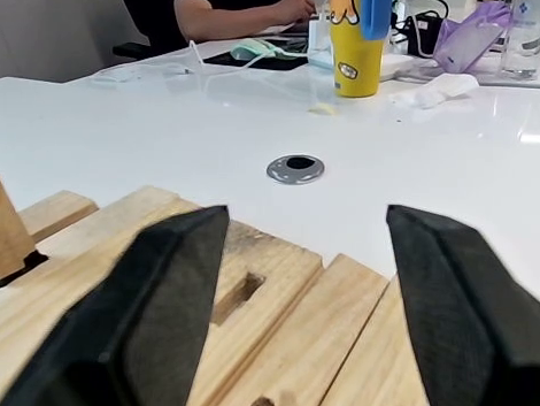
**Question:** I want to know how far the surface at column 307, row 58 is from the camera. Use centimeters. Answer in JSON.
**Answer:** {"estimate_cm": 73}

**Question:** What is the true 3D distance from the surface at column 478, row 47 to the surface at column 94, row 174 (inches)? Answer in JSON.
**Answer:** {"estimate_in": 21}

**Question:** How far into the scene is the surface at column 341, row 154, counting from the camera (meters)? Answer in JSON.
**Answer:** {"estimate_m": 0.37}

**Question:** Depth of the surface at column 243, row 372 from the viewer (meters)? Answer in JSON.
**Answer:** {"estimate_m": 0.16}

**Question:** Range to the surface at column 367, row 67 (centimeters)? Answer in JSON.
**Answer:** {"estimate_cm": 50}

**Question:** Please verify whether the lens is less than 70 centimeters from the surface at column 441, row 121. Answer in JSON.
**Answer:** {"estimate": true}

